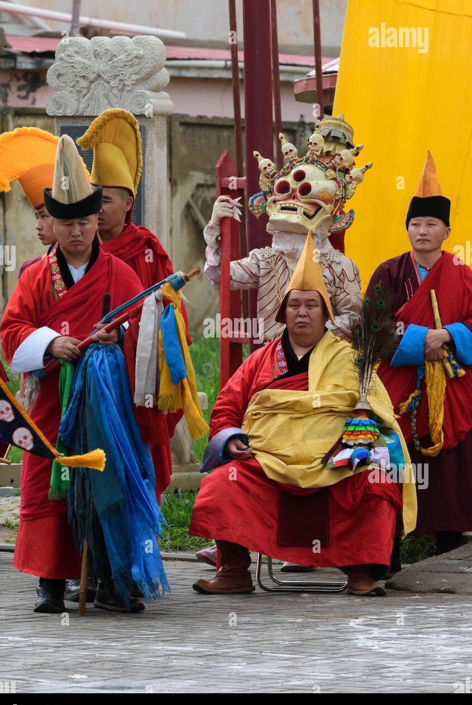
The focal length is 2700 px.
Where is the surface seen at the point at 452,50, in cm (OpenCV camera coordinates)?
(135, -189, 1683)

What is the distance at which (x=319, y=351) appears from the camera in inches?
500

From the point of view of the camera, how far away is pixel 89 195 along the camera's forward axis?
38.7 feet

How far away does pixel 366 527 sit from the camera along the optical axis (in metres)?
12.2

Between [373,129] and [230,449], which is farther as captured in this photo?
[373,129]

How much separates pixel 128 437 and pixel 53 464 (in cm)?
35

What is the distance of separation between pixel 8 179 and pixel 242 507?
7.12ft

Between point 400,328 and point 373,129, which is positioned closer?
point 400,328

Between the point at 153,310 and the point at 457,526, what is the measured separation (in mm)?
3032

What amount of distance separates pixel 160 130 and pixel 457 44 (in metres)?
2.08

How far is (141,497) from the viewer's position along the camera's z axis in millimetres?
11413

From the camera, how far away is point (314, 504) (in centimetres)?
1229

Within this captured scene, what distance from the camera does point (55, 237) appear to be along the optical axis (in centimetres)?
1367

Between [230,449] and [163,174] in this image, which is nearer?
[230,449]

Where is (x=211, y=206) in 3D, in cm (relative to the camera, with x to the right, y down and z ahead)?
(-28, -173, 3191)

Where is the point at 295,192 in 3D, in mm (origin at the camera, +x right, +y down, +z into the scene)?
(299, -808, 13634)

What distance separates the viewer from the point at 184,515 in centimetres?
1619

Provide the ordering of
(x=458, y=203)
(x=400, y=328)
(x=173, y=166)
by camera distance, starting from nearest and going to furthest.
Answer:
(x=400, y=328)
(x=458, y=203)
(x=173, y=166)

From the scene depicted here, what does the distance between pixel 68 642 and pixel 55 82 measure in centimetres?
862

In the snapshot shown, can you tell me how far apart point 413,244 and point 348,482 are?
2095mm

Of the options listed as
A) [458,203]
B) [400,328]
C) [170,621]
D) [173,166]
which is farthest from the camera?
[173,166]

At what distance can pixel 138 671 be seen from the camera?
880cm

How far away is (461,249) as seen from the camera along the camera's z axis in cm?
1660
